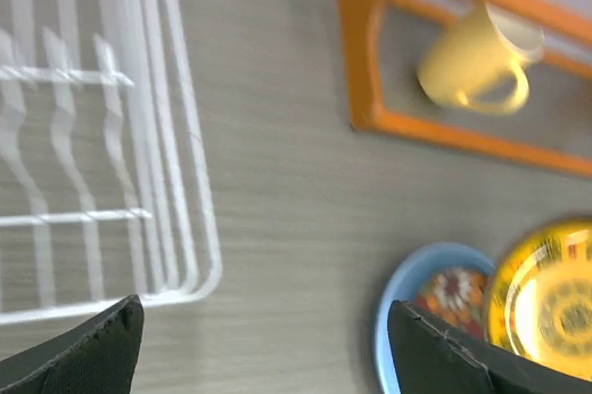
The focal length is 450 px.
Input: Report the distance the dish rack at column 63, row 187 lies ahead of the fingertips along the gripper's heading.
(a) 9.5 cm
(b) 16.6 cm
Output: b
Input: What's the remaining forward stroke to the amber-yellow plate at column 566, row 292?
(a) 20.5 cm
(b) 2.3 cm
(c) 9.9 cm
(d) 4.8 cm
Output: c
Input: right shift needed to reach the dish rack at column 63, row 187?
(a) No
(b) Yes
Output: a
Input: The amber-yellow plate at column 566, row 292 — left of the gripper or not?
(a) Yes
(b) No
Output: b
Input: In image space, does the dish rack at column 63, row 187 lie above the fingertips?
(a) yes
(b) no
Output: a
